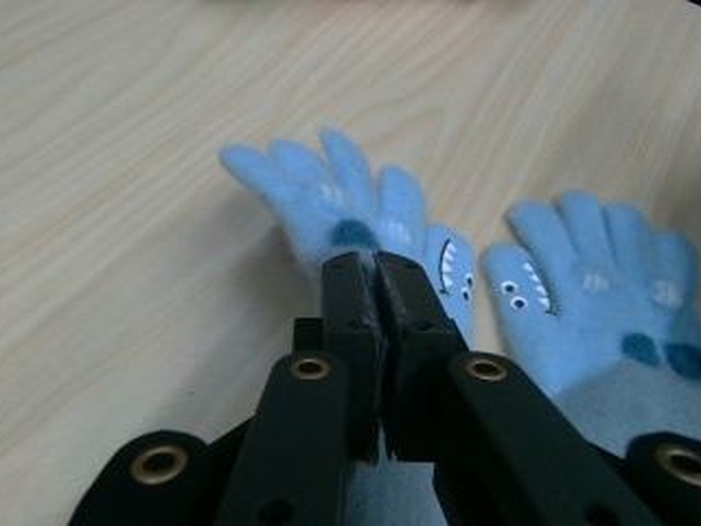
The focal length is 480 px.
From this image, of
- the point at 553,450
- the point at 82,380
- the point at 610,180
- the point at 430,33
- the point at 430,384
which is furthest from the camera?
the point at 430,33

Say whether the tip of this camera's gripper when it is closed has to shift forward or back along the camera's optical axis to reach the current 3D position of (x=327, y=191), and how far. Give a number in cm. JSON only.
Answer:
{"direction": "forward", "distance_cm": 5.1}

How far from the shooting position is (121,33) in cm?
22.7

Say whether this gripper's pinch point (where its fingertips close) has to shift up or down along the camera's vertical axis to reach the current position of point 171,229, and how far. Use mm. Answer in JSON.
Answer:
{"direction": "up", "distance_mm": 20}

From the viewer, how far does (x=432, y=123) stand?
22.4cm

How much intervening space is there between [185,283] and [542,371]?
0.397 ft

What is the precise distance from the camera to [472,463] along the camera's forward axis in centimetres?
6.4

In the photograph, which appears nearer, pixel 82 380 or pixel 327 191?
pixel 82 380

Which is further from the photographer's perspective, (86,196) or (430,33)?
(430,33)

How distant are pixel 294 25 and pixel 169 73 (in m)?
0.075

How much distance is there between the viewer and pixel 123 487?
2.01 inches

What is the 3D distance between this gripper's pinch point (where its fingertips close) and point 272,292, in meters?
0.060

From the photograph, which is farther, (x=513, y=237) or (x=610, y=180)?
(x=610, y=180)

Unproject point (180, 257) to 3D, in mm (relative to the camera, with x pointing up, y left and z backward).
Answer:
(2, 61, -167)

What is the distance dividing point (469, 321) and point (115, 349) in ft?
0.383

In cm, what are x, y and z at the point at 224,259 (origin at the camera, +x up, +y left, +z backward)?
(0.1, 4.5, -16.9)

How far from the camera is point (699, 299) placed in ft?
0.618

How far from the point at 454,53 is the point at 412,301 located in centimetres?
21.5

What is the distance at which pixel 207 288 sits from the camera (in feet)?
0.532

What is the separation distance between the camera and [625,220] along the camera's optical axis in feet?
0.655

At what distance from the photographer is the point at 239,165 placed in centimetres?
16.7

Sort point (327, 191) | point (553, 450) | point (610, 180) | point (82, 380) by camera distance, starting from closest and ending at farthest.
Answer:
point (553, 450) → point (82, 380) → point (327, 191) → point (610, 180)

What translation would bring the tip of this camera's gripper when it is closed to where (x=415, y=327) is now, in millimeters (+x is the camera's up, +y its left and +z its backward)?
(-3, -7, 37)

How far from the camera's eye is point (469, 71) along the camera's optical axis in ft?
0.823

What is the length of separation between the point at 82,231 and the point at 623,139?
0.809ft

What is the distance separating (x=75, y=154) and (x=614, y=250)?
216mm

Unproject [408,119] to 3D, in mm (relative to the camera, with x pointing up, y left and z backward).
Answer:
(67, -27, -224)
